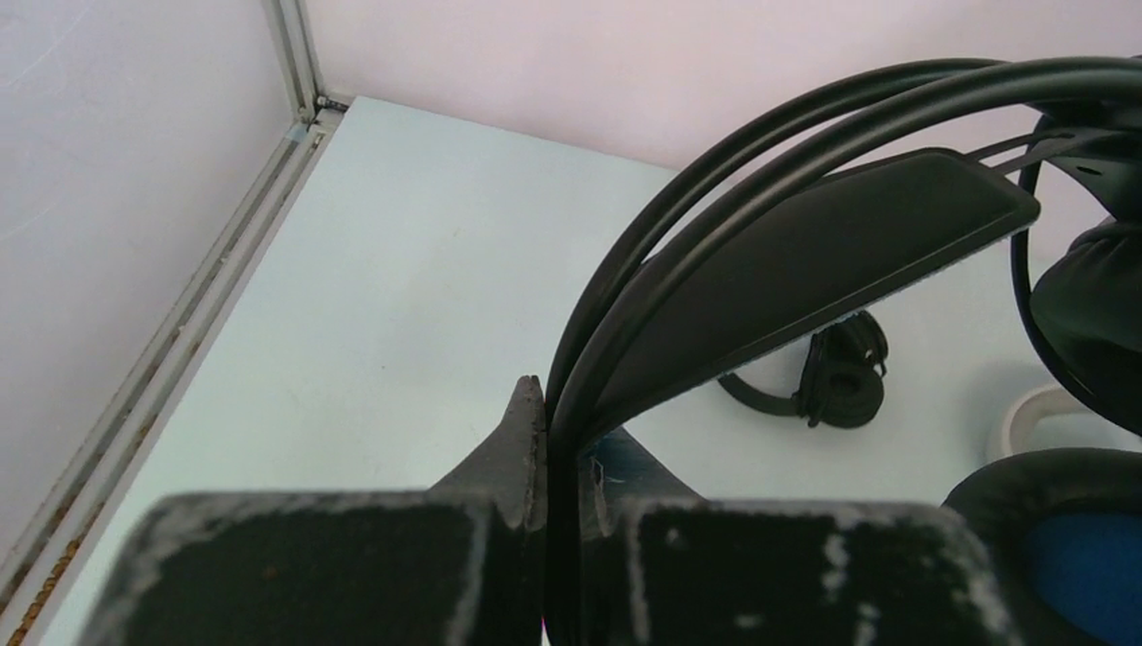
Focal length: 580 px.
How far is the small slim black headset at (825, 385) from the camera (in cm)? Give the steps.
Actual size ~ 12.8 cm
Endpoints: (765, 414), (887, 356)
Size in pixels = sqrt((887 - 765)**2 + (414 - 356)**2) = 135 px
Depth = focal length * actual size / size in pixels = 580 * 12.8 / 135 = 55.0 cm
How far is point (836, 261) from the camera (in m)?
0.092
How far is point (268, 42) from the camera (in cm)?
60.7
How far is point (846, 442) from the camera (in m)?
0.545
